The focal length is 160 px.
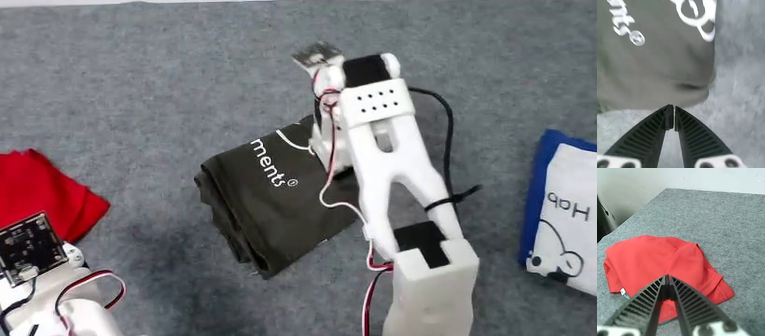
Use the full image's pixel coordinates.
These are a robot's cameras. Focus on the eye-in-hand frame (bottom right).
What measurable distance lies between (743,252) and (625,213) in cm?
75.3

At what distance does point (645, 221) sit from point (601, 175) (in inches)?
20.06

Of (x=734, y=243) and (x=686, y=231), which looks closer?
(x=734, y=243)

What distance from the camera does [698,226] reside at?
0.40 meters

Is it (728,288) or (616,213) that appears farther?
(616,213)

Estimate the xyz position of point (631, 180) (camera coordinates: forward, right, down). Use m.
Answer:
(0.687, -0.214, -0.311)

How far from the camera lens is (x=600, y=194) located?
2.941ft

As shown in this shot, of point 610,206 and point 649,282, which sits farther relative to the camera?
point 610,206

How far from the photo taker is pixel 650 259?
282 mm

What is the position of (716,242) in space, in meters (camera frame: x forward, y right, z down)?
(0.348, 0.079, -0.022)

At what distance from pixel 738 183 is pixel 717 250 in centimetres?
25.1

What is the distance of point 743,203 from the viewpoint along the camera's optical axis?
0.43m

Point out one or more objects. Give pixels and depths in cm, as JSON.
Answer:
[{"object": "red shirt", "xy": [655, 259], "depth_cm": 28.0}]

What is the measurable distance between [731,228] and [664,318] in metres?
0.25

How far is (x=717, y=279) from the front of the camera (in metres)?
0.27

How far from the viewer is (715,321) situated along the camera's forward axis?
8.0 cm

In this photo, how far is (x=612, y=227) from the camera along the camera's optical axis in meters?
1.08

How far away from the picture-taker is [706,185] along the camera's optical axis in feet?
1.70
